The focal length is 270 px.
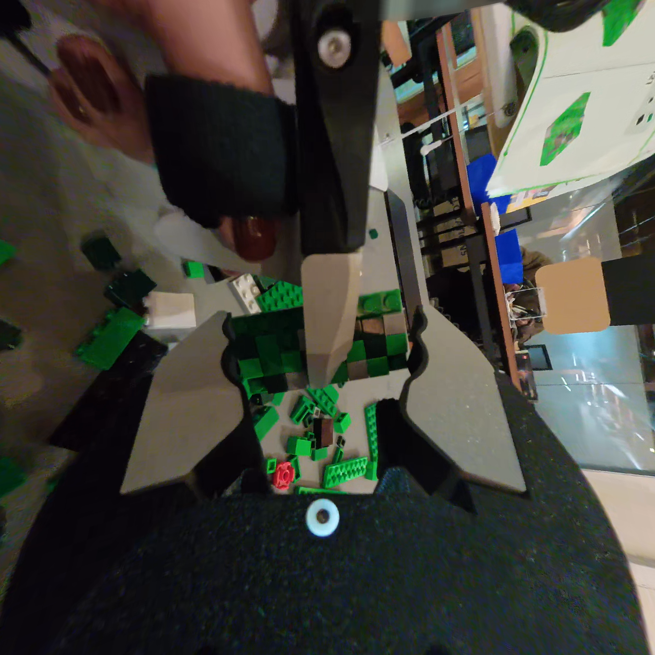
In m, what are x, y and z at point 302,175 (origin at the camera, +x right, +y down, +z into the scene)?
(-0.005, -0.034, 0.061)

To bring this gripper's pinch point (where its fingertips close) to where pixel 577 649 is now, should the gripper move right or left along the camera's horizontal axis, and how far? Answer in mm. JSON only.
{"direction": "right", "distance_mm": 35}

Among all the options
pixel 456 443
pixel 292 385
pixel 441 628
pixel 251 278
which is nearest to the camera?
pixel 441 628

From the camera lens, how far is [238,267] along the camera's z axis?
0.086 m

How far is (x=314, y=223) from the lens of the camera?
65 mm

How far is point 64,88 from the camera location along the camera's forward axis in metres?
0.072

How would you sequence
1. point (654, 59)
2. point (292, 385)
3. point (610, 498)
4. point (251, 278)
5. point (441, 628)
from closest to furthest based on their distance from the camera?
point (441, 628) → point (292, 385) → point (251, 278) → point (654, 59) → point (610, 498)

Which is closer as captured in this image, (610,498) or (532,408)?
(532,408)

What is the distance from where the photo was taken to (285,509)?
0.051 meters

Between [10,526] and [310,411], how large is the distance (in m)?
0.147

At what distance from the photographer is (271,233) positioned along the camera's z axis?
0.244ft

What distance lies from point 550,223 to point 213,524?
4.060 m

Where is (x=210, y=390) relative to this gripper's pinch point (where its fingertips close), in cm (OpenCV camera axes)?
(-3.3, 2.8, -6.4)

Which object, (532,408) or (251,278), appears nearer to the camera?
(532,408)

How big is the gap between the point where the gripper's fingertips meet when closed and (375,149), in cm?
38.4

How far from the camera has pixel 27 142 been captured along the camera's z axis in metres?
0.100

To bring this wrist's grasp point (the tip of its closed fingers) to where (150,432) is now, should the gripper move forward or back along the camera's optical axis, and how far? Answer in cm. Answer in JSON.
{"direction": "back", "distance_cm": 7.5}

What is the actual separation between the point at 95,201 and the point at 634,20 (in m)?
0.420

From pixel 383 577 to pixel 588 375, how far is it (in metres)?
4.060

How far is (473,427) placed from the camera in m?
0.070

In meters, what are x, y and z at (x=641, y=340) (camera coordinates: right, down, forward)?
(3.108, 0.133, 2.717)

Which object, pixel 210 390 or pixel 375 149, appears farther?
pixel 375 149

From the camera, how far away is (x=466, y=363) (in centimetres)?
9.0

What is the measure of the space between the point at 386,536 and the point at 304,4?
89mm

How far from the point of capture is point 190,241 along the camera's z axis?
0.271 feet

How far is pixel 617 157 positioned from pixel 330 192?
0.455 m

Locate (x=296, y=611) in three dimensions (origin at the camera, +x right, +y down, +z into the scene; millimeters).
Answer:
(-5, 41, 40)
